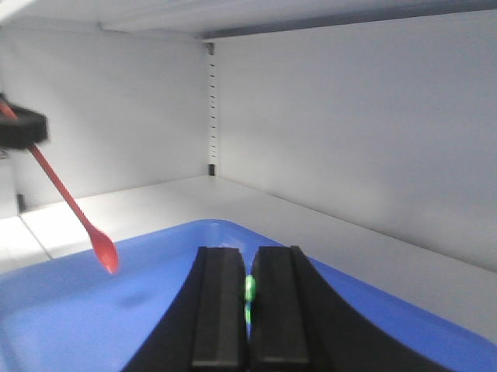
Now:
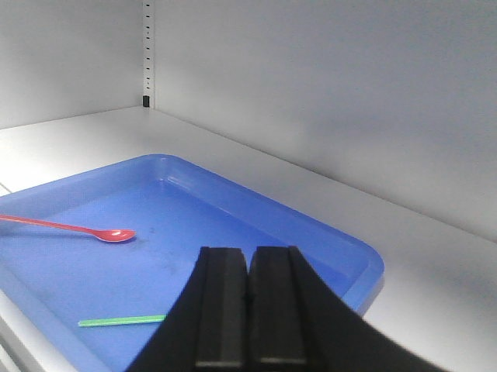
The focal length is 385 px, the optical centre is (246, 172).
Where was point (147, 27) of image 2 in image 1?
[212, 96]
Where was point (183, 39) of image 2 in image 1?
[246, 103]
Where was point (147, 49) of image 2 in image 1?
[213, 117]
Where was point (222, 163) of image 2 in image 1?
[286, 231]
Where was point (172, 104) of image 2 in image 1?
[236, 170]
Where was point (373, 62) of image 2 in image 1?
[464, 101]
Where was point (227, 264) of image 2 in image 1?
on the gripper
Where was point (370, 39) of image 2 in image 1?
[456, 76]
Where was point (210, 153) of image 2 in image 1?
[274, 219]
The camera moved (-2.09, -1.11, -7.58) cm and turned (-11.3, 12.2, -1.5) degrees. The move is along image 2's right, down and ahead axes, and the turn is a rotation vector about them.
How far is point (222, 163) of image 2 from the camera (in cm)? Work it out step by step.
In image 1: (286, 231)
Lens distortion: small
Without the rotation = (286, 231) rotated by (11.3, -12.2, 1.5) degrees = (203, 154)
Shift in x = 203 - 222 = -19 px
Pixels from centre = 203 - 246 = -43 px
Depth = (focal length * move right - pixels from centre * move ahead) / shift = (385 * (-2.09) - (-43) * (-7.58)) / (-19) = (-804.65 - 325.94) / (-19) = -1130.59 / (-19) = 59.5 cm
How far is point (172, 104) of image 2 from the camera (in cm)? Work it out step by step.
In image 1: (236, 170)
Lens distortion: small
Without the rotation = (236, 170) rotated by (11.3, -12.2, 1.5) degrees = (152, 90)
Shift in x = 152 - 172 = -20 px
Pixels from centre = 152 - 246 = -94 px
Depth = (focal length * move right - pixels from centre * move ahead) / shift = (385 * (-2.09) - (-94) * (-7.58)) / (-20) = (-804.65 - 712.52) / (-20) = -1517.17 / (-20) = 75.9 cm
